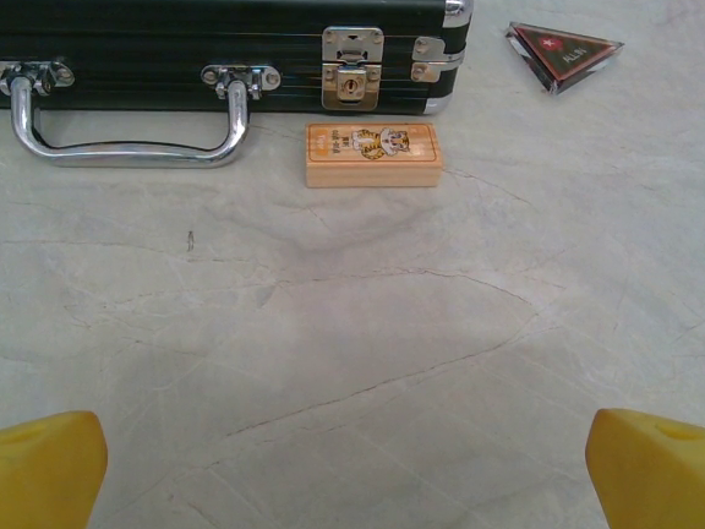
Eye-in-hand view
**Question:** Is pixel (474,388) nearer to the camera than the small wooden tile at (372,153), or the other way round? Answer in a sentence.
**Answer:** The nearer one is pixel (474,388).

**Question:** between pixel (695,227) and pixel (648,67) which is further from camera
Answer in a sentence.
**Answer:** My answer is pixel (648,67).

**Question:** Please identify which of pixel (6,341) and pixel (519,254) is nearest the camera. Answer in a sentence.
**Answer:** Pixel (6,341) sits closer.

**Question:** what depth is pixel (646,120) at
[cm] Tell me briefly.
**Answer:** Around 26.0 cm.

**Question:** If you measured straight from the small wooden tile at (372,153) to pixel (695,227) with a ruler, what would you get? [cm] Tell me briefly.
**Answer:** Looks like 14.6 cm.

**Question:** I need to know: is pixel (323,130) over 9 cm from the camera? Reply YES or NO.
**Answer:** YES.

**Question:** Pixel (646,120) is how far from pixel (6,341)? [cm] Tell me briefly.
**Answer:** Straight line: 31.4 cm.

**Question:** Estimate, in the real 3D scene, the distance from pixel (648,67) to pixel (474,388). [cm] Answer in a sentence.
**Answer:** My estimate is 25.1 cm.

